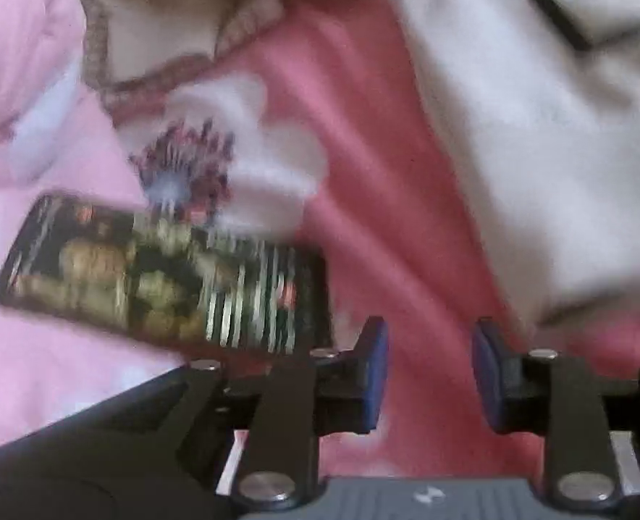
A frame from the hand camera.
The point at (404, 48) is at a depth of 34 centimeters.
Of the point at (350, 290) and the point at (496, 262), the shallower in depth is the point at (496, 262).
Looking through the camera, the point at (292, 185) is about 31 centimeters away.
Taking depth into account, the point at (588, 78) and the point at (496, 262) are 12 centimeters apart.
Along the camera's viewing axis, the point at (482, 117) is 25 centimeters out.
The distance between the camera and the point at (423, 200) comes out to 27 centimeters.
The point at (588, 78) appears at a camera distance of 25 centimeters.
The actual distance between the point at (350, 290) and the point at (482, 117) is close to 11 centimeters.
